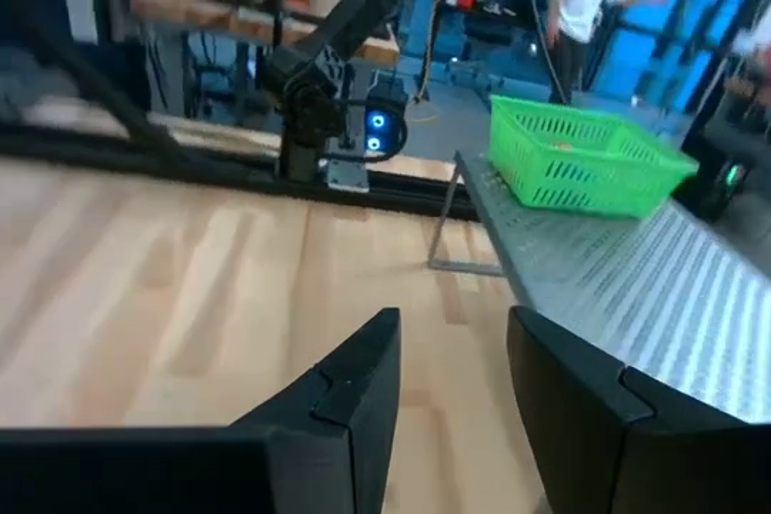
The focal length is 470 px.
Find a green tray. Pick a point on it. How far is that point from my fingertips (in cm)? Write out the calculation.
Where the fingertips would meet: pixel (465, 334), depth ≈ 10.9 cm
Green tray: pixel (580, 162), depth ≈ 35.3 cm
Ahead = object depth - fingertip depth = 35.3 - 10.9 = 24.4 cm
Right of the fingertips ≈ 11.1 cm
Down from the fingertips ≈ -8.9 cm
Total distance = √(ahead² + right² + down²) = √(24.4² + 11.1² + (-8.9)²) = 28.2 cm
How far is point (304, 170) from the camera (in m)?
0.56
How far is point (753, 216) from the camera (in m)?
2.97
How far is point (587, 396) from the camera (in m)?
0.07
